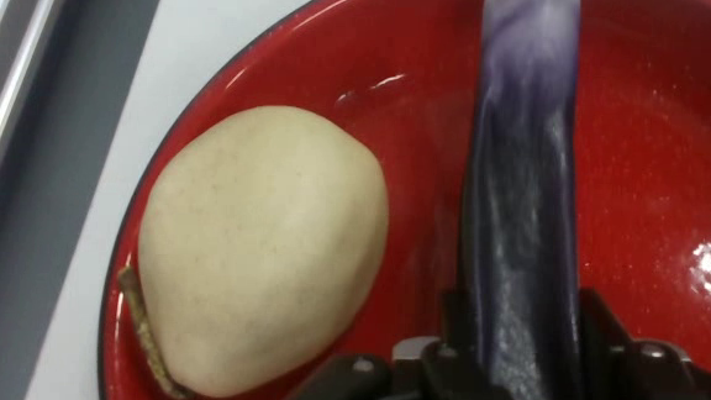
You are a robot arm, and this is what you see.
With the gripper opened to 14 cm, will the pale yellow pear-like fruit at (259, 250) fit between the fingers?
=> yep
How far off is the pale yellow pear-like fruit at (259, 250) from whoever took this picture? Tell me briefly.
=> Estimated at 20.2 cm.
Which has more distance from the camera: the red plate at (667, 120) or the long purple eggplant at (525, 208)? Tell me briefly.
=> The red plate.
